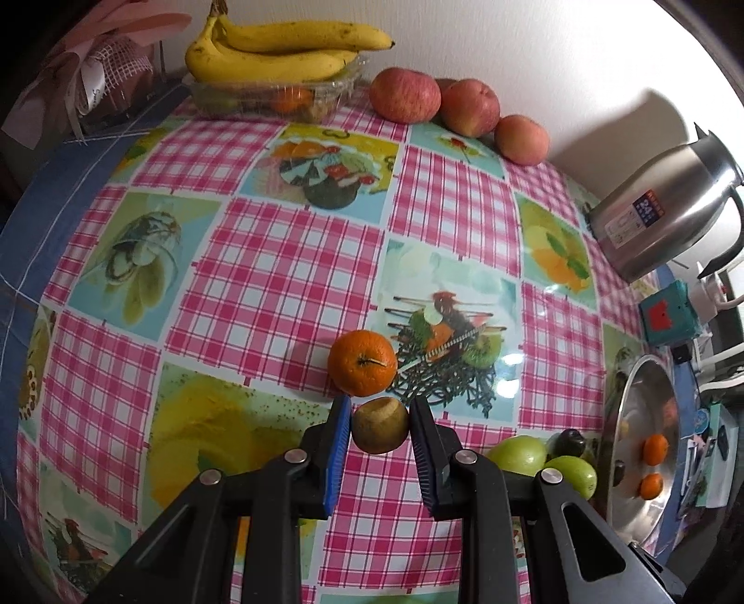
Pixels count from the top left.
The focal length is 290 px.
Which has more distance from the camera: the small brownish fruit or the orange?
the orange
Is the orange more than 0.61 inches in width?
yes
